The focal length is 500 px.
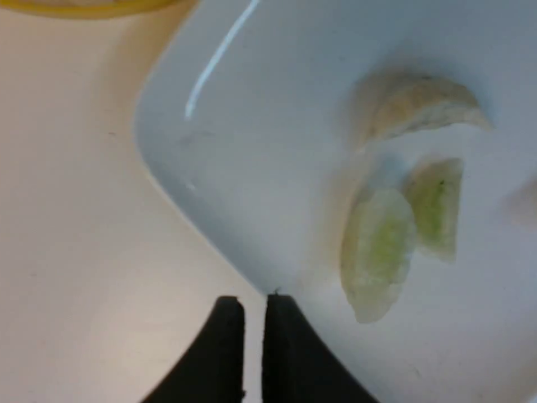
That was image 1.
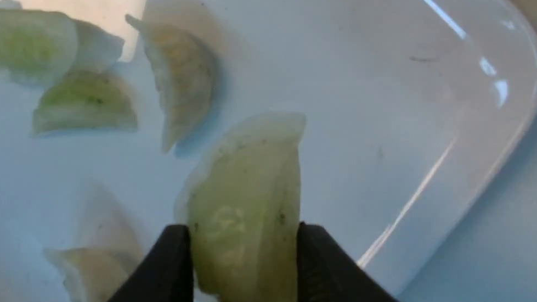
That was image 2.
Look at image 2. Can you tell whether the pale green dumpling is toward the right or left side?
left
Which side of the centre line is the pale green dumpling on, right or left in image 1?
right
